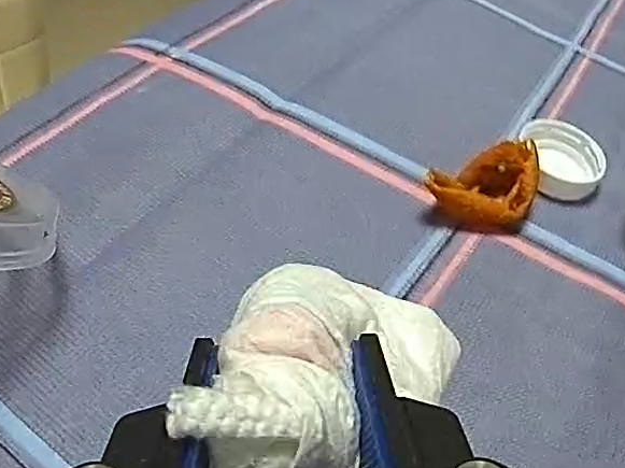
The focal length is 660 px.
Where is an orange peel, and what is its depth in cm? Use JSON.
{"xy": [484, 182], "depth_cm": 24.8}
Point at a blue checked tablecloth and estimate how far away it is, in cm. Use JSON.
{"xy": [502, 59], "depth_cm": 32.7}
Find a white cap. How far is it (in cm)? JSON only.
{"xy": [567, 157], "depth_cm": 26.3}
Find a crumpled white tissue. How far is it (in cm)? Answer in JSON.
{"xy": [317, 403], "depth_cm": 10.3}
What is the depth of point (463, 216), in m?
0.239
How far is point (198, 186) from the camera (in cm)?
24.4
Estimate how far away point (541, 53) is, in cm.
33.8
